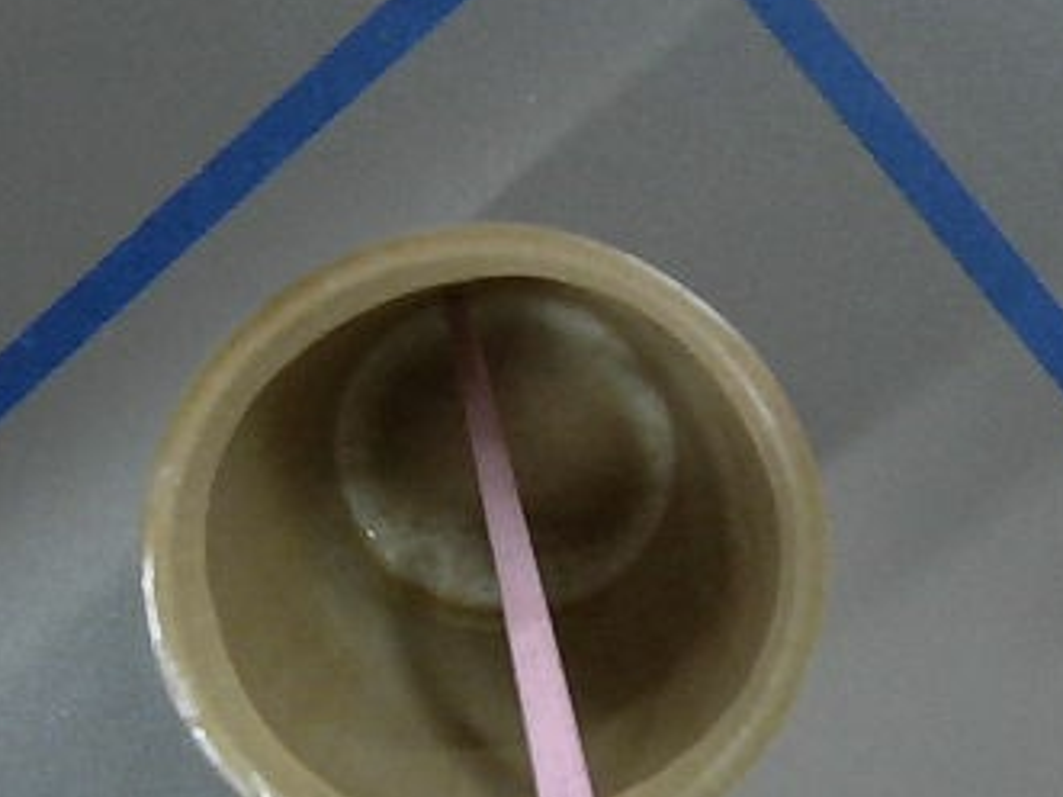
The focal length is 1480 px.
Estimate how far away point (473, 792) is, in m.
0.198
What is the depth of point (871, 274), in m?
0.294
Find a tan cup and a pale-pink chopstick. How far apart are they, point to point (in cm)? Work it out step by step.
Tan cup: at (255, 711), depth ≈ 18.2 cm
Pale-pink chopstick: at (547, 743), depth ≈ 18.5 cm
Gap in the image plane ≈ 3.6 cm
Depth gap = 18.5 − 18.2 = 0.3 cm
Distance = √(gap in the image plane² + depth gap²) = √(3.6² + 0.3²) = 3.6 cm
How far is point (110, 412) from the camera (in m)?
0.301
